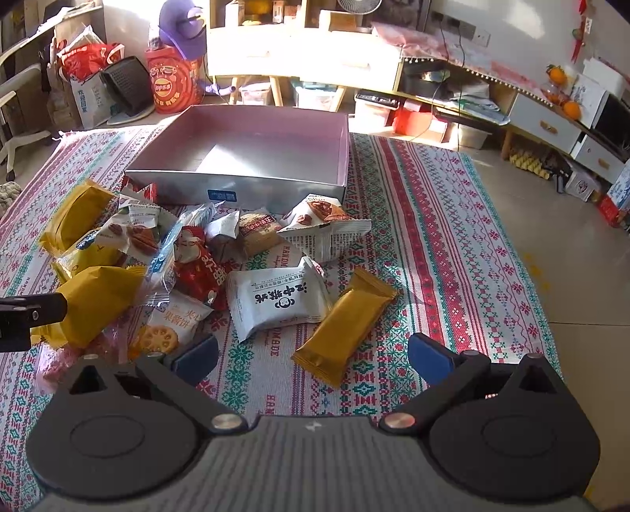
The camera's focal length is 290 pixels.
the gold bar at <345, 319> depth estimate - 22cm
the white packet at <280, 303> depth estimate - 22cm
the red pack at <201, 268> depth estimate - 21cm
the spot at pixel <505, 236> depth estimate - 33cm
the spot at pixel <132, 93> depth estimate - 104cm
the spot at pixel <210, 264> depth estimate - 22cm
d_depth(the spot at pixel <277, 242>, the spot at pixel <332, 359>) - 7cm
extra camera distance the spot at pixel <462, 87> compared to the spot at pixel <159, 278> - 72cm
